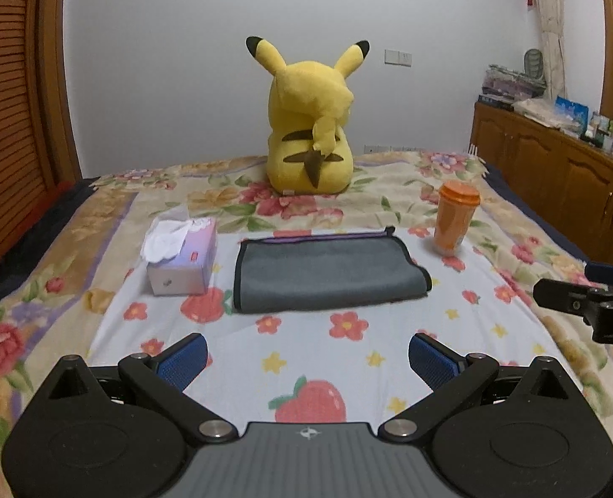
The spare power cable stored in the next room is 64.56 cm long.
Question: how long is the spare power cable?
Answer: 64.56 cm

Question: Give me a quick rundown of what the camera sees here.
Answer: A two-jawed gripper with blue pads faces a surface covered with a floral cloth and a white cloth printed with strawberries and flowers. A folded dark grey cloth lies in the middle, with a tissue box to its left, an orange cup to its right and a yellow plush toy behind it. A wooden cabinet with clutter on top stands at the right by a plain wall.

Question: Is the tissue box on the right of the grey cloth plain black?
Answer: No, the box beside the grey cloth is pinkish-purple and sits to its left.

Question: Report the point-to-point distance between the tissue box at pixel (181, 254) and the point at pixel (560, 183). Use cm. Round it. Digits only.
Answer: 162

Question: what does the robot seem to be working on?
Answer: It looks like it's folding or handling the grey cloth.

